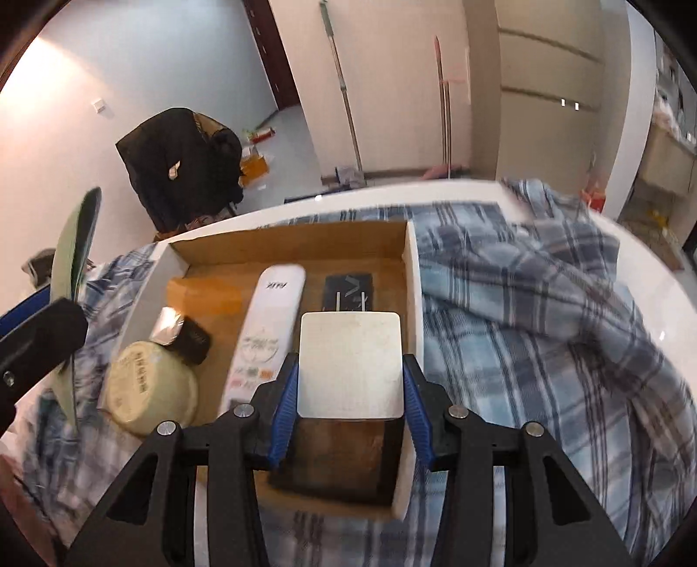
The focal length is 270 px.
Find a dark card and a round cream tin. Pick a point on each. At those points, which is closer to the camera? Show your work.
Dark card: at (347, 290), depth ≈ 18.5 cm
Round cream tin: at (150, 388), depth ≈ 13.3 cm
Depths: 13.3 < 18.5
Closer: round cream tin
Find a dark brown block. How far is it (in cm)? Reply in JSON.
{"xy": [336, 458], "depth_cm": 13.4}
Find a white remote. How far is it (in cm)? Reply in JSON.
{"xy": [266, 332], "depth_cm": 18.0}
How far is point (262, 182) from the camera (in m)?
1.93
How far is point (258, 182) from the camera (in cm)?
194.8
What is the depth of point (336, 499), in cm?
11.6
